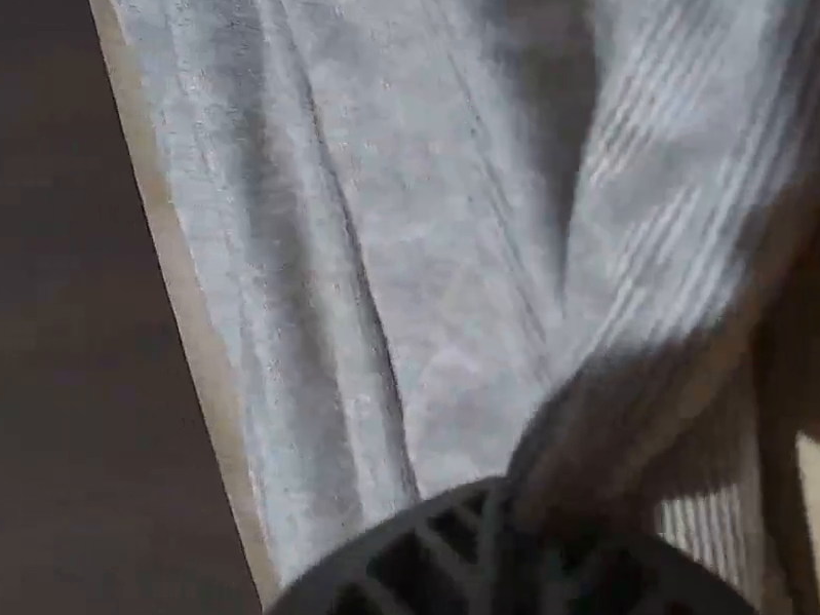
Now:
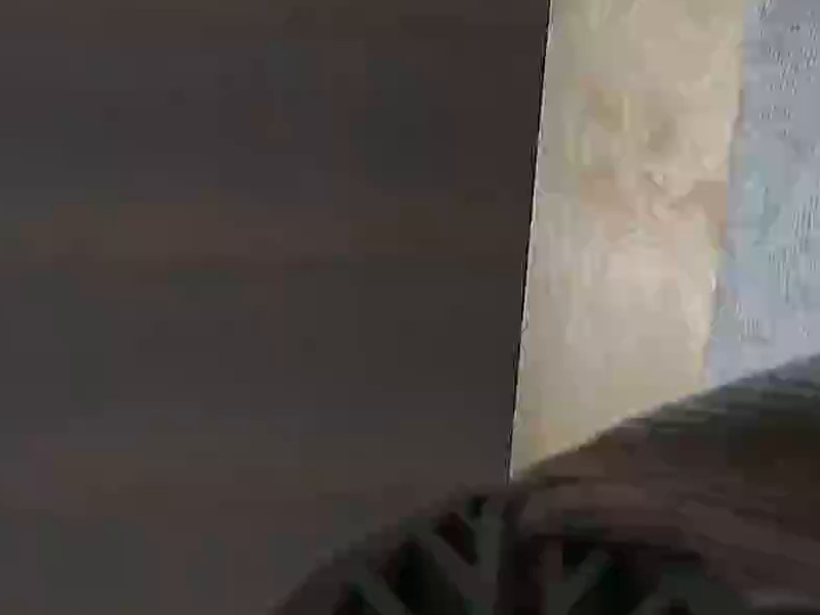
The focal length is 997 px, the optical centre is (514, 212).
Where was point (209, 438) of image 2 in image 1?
[45, 527]
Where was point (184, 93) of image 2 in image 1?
out of view
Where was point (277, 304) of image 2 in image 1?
[66, 391]
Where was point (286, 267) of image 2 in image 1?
[64, 356]
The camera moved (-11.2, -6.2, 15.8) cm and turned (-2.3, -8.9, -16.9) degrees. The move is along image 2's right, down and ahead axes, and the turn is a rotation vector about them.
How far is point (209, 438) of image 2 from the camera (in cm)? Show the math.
In image 1: (45, 527)
Lens distortion: too large to triangulate
Estimated depth: about 95.7 cm
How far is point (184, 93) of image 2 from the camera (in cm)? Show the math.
In image 1: out of view, so can't triangulate
Estimated depth: about 83.2 cm
